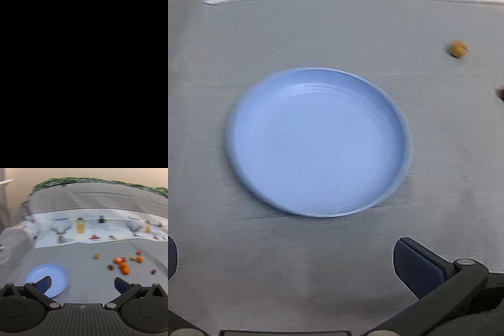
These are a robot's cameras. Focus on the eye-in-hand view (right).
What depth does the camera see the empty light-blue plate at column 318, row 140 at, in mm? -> 379
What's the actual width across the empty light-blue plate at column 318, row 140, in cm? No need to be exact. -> 20
